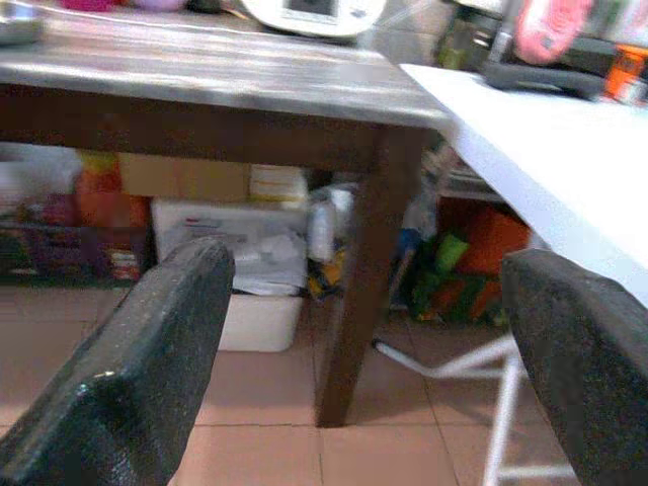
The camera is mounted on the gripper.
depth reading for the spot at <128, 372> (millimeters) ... 57
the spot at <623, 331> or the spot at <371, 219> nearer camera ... spot at <623, 331>
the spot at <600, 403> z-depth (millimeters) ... 66
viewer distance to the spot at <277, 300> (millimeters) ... 894
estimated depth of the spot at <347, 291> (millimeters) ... 656
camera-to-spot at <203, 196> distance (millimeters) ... 1003
